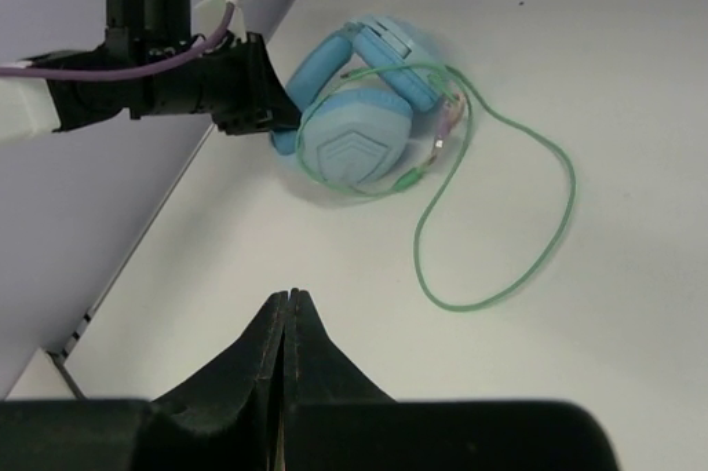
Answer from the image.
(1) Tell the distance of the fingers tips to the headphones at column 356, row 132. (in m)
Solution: 0.365
